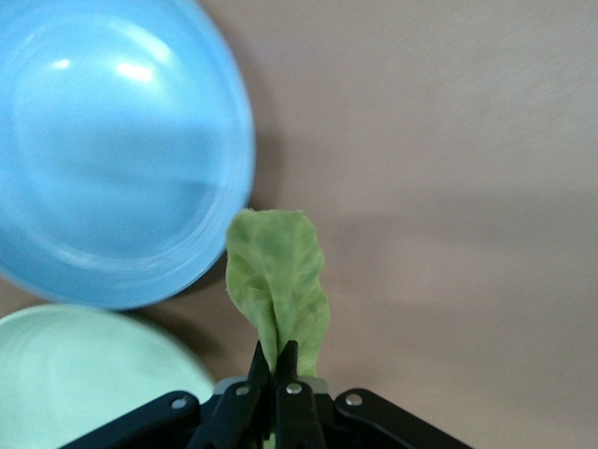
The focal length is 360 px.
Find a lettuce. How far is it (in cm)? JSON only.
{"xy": [278, 282], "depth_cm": 14.1}
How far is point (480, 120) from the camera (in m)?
0.20
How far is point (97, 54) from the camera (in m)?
0.21
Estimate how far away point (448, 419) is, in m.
0.26
